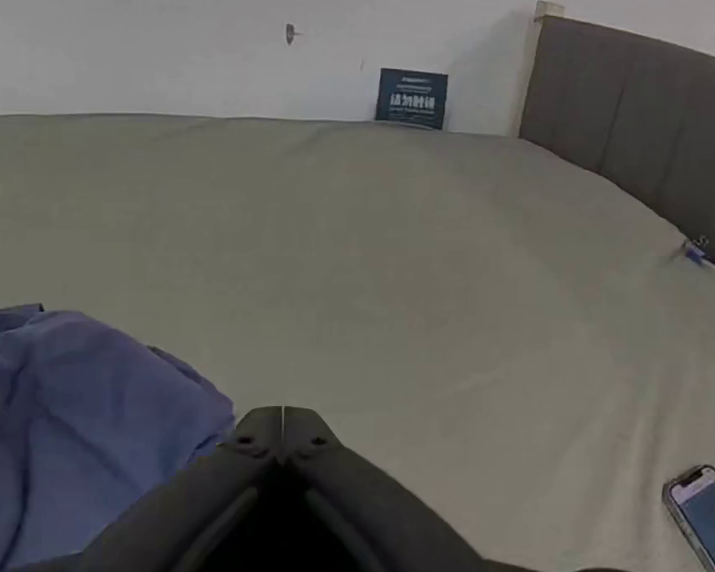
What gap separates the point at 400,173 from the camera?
762 mm

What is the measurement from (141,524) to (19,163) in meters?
0.747

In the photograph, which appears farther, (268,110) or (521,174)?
(268,110)

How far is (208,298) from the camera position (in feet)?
1.397

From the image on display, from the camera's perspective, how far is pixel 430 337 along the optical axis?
43.3 centimetres

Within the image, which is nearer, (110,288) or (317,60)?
(110,288)

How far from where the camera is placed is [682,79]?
0.622m

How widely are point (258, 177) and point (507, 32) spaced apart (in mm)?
792

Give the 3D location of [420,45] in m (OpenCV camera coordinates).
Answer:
(0.161, -0.551, 1.004)

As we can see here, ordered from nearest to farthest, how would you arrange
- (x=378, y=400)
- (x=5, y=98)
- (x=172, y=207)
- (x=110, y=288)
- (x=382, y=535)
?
(x=382, y=535), (x=378, y=400), (x=110, y=288), (x=172, y=207), (x=5, y=98)

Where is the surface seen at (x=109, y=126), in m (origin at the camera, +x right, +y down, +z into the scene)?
(-0.472, -0.296, 0.782)

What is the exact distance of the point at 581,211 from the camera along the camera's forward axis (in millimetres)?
693

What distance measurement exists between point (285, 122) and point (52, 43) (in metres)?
0.551

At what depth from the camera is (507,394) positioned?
0.385 metres

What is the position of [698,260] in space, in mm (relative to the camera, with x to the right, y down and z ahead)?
(495, -14, 580)

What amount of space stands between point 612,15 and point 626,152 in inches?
25.14

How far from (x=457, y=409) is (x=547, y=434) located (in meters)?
0.076

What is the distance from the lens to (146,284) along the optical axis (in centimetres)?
42.2

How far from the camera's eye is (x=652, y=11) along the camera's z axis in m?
1.097

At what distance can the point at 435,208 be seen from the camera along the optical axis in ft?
2.167

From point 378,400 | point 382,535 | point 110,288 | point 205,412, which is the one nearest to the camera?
point 382,535

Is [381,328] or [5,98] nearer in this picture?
[381,328]

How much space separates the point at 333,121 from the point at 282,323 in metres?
0.697
